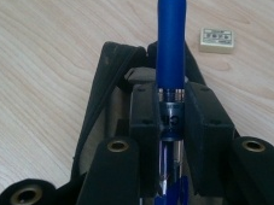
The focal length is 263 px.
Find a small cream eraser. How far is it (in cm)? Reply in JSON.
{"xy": [216, 39], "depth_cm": 25.6}
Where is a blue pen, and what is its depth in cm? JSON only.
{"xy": [170, 40], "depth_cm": 10.6}
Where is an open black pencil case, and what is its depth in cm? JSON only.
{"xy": [109, 79], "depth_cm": 17.4}
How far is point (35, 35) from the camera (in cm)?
28.6
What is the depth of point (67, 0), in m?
0.31
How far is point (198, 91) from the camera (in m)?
0.10
